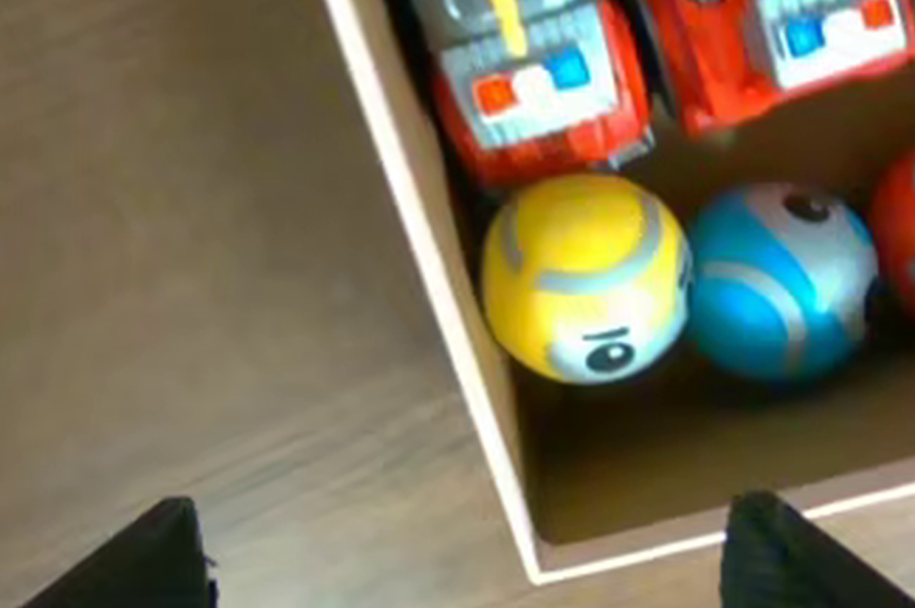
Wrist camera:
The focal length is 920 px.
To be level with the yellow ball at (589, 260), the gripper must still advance 13.3 centimeters.
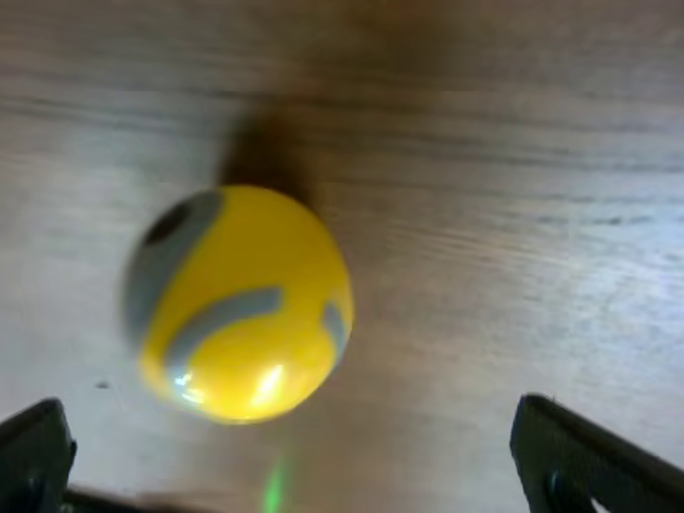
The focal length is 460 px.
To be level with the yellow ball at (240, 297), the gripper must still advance 1.2 centimeters.
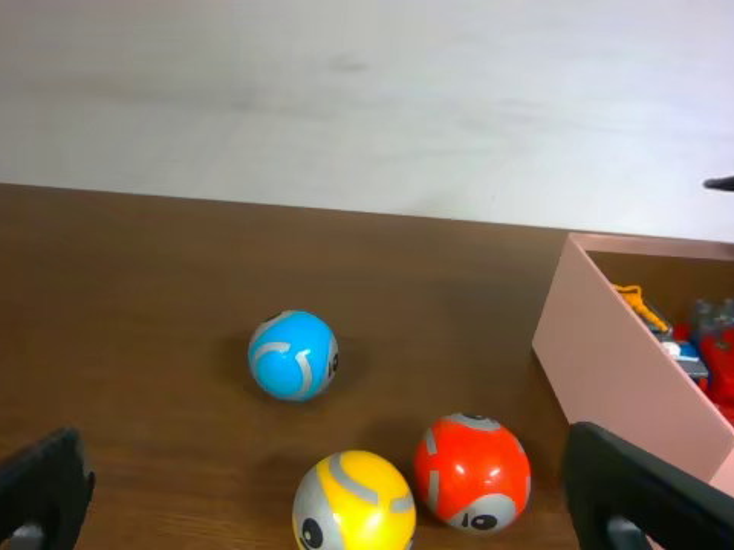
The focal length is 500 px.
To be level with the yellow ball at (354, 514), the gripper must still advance 7.9 centimeters.
